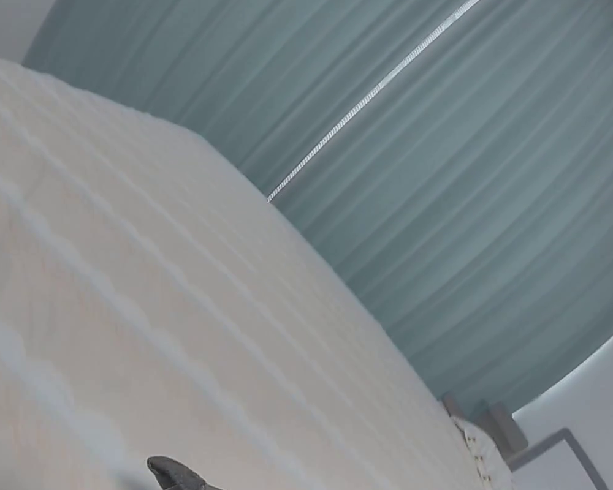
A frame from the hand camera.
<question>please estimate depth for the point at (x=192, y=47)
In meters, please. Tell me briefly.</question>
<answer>The camera is separated from the point at (x=192, y=47) by 1.318 meters.</answer>
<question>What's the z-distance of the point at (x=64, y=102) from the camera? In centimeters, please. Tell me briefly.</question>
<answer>The distance between the lens and the point at (x=64, y=102) is 34.3 centimeters.</answer>
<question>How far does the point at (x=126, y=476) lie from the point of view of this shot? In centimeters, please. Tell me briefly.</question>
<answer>The camera sees the point at (x=126, y=476) at a depth of 8.4 centimeters.</answer>
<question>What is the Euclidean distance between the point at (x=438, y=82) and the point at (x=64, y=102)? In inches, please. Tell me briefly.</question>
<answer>The point at (x=438, y=82) and the point at (x=64, y=102) sit about 55.2 inches from each other.</answer>
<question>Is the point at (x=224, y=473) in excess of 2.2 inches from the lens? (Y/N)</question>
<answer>Y</answer>
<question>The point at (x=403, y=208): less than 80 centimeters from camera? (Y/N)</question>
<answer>N</answer>
